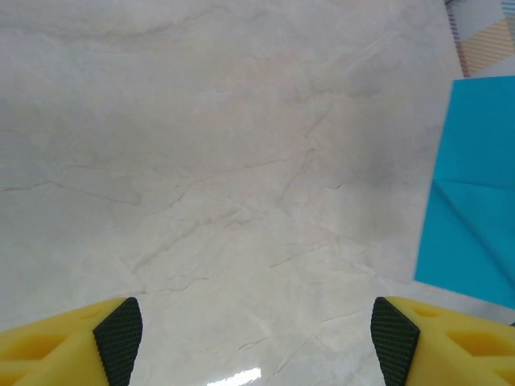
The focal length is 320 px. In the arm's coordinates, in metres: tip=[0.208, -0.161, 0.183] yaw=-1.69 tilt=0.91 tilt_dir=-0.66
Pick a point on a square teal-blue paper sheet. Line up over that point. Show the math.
Square teal-blue paper sheet: at (467, 240)
Where the gripper would land: (125, 299)
Offset right in the picture: about 0.251 m
Offset up in the picture: about 0.045 m
Picture right, in the arm's axes = (cos(yaw), sin(yaw)) = (cos(-1.69), sin(-1.69)) = (-0.119, -0.993)
Picture up, in the arm's axes = (-sin(yaw), cos(yaw)) = (0.993, -0.119)
Move = offset right * picture right + offset up * picture up = 0.251 * (-0.119, -0.993) + 0.045 * (0.993, -0.119) = (0.015, -0.255) m
Goal = tip + move = (0.208, -0.161) + (0.015, -0.255) = (0.223, -0.416) m
Distance to move = sqrt(0.015^2 + (-0.255)^2) = 0.255 m
Already lined up (within 0.02 m)? 0.255 >= 0.02, so no
